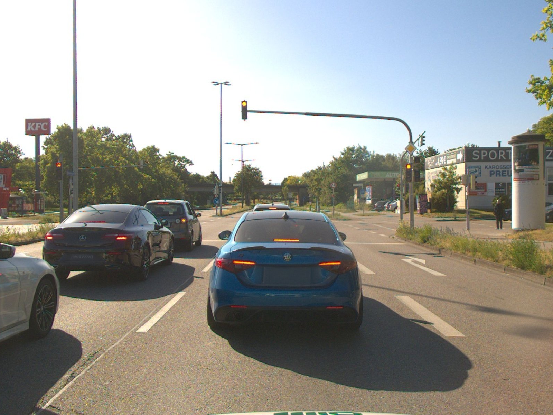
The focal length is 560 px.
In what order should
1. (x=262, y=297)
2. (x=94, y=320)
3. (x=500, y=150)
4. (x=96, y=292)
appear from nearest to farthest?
1. (x=262, y=297)
2. (x=94, y=320)
3. (x=96, y=292)
4. (x=500, y=150)

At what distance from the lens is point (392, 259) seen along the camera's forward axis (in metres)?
16.1

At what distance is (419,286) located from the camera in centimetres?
1056

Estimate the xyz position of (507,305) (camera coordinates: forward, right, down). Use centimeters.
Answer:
(878, 367, 148)

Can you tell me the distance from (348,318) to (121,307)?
3670 mm

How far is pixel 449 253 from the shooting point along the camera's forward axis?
1766 cm

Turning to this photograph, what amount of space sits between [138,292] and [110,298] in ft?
2.50

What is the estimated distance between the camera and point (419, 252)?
1857 centimetres

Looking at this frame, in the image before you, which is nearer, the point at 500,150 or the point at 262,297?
the point at 262,297

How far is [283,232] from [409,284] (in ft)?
17.9

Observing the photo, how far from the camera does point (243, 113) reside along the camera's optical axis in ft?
85.0

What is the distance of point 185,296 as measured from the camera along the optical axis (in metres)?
9.14

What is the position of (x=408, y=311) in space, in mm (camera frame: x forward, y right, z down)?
(8106, 1920, 1439)

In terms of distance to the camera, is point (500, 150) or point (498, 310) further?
point (500, 150)

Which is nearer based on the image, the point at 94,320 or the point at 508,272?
the point at 94,320

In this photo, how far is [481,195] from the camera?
56671mm

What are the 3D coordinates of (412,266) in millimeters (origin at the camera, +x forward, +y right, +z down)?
(14266, 3481, 1438)

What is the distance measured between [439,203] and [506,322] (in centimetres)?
5042

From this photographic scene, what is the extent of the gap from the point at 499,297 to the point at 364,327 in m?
3.79

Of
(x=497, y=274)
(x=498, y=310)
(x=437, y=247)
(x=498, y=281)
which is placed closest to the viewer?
(x=498, y=310)

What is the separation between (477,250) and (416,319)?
368 inches

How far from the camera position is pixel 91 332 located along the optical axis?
666 centimetres

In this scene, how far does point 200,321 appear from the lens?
6.75m
